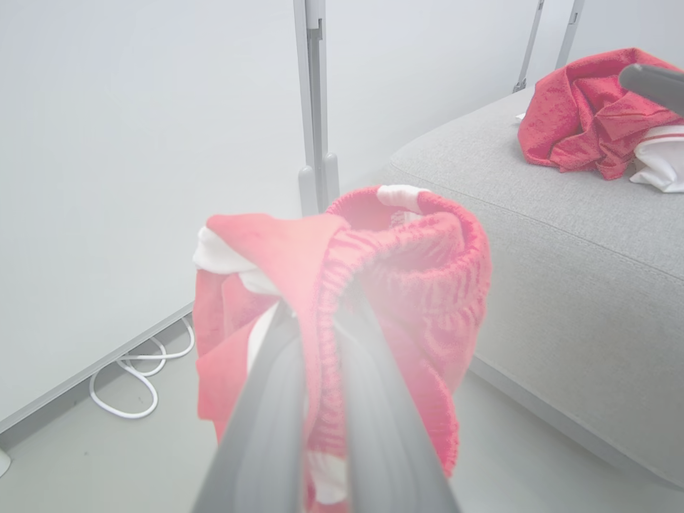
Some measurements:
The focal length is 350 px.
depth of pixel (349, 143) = 31.8 in.
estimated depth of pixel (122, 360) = 25.0 in.
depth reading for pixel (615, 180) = 15.6 in.
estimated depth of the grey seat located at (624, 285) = 13.3 in.
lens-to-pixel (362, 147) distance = 33.5 in.
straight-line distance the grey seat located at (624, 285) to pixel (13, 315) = 28.3 in.
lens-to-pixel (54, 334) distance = 19.3 in.
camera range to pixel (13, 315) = 17.3 in.
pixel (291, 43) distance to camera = 22.7 in.
